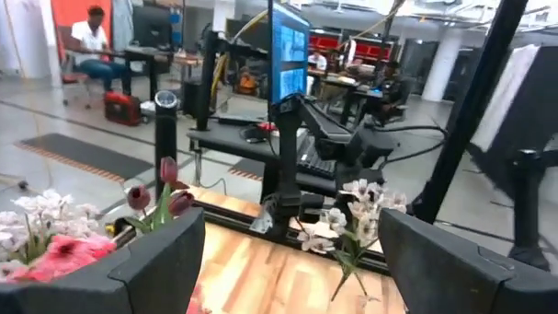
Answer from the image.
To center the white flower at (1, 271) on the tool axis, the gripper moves 33.0 cm to the left and 18.2 cm down.
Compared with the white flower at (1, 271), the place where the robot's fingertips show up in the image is higher.
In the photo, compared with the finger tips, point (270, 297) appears lower.
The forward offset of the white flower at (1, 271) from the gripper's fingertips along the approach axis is 19.4 cm.
